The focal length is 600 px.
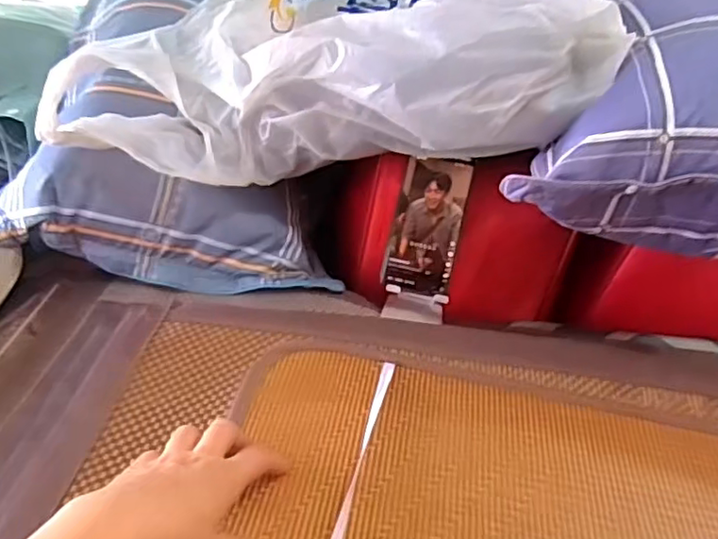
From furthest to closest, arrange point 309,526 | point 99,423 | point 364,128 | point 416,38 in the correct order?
point 364,128 → point 416,38 → point 99,423 → point 309,526

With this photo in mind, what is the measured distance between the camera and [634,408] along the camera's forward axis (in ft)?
1.801

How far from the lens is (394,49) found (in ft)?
1.757

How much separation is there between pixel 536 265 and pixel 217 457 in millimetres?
459

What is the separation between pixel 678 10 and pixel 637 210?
22.9 centimetres

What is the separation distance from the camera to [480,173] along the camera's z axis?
650 millimetres

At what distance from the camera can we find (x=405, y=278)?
659 millimetres

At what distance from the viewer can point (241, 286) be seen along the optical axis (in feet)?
2.201

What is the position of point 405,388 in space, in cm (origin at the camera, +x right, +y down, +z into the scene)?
(4.0, 10.4, 52.8)

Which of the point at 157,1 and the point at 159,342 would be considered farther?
the point at 157,1

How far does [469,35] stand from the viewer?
1.721ft

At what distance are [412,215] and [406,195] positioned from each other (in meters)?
0.023

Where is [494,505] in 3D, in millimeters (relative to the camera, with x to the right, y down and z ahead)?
(99, 173, 448)

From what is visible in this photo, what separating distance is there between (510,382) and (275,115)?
34.3 cm

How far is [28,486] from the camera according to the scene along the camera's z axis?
1.429 ft

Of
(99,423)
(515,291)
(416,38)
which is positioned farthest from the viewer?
(515,291)

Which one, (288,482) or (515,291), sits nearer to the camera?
(288,482)

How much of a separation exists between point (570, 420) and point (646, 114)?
0.883 ft

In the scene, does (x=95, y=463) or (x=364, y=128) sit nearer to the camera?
(x=95, y=463)

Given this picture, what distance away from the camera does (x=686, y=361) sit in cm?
65.0

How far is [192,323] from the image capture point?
1.878ft

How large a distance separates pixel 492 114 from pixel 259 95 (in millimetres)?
223

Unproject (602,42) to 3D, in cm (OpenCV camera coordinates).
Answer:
(22.5, -21.1, 57.1)
